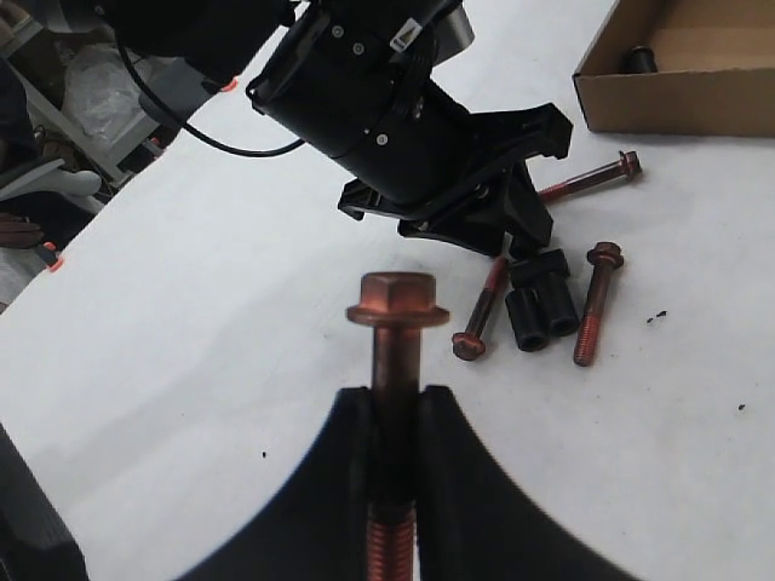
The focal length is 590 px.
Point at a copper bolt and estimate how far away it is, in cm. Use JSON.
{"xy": [603, 257], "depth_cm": 34.2}
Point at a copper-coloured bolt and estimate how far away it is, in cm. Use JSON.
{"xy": [469, 347], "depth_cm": 34.2}
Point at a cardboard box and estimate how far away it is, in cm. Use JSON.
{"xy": [711, 87], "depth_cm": 34.8}
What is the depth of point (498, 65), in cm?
52.5
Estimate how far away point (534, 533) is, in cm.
7.1
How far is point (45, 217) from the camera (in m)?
1.34
